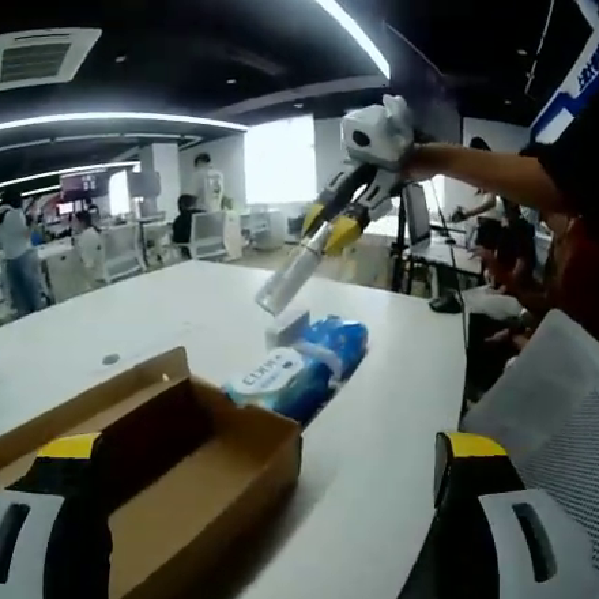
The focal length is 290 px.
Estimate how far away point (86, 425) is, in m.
0.34
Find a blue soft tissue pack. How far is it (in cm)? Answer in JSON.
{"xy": [298, 377], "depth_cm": 36.5}
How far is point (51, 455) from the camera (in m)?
0.07
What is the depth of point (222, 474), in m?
0.29
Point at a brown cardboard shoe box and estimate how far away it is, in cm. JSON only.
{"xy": [222, 459], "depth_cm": 31.1}
